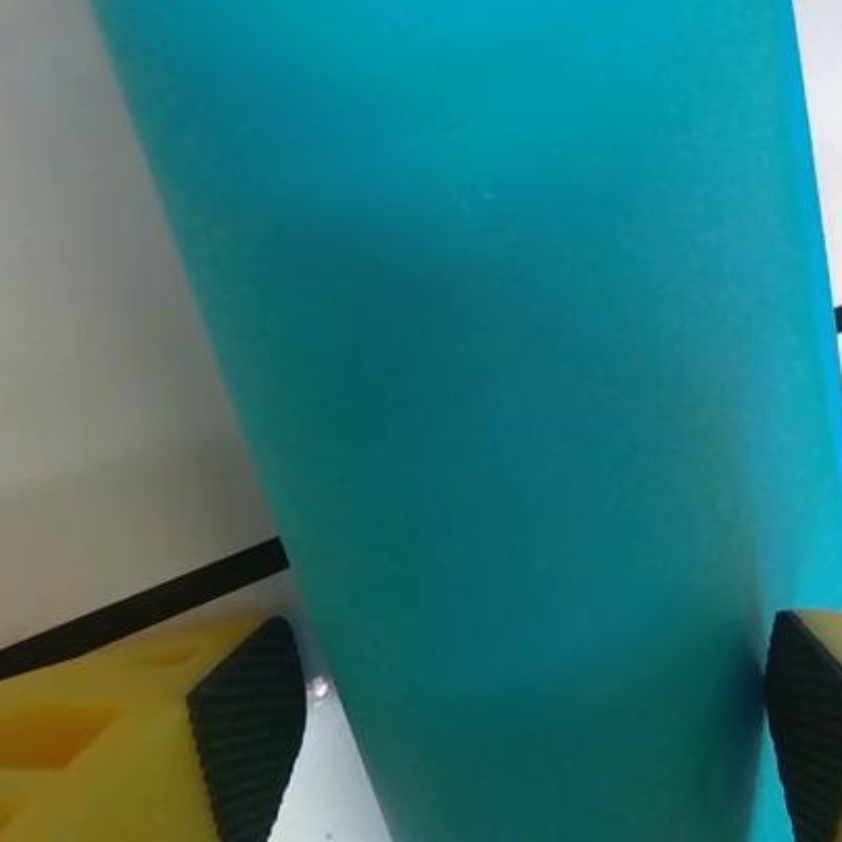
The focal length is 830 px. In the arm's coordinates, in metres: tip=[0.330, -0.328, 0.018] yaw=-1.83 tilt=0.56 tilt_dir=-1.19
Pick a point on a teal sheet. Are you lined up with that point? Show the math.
Teal sheet: at (466, 95)
Spot straight below the gripper: (528, 646)
Error right in the image ≈ -0.011 m
Error up in the image ≈ 0.058 m
Image right, in the arm's axes = (cos(yaw), sin(yaw)) = (cos(-1.83), sin(-1.83)) = (-0.256, -0.967)
Image up, in the arm's axes = (-sin(yaw), cos(yaw)) = (0.967, -0.256)
Move = error right × image right + error up × image up = -0.011 × (-0.256, -0.967) + 0.058 × (0.967, -0.256) = (0.059, -0.004) m
Target = tip + move = (0.330, -0.328) + (0.059, -0.004) = (0.389, -0.332) m
Distance to move = √(0.059² + (-0.004)²) = 0.059 m
Lined up (within 0.02 m)? 0.059 ≥ 0.02, so no
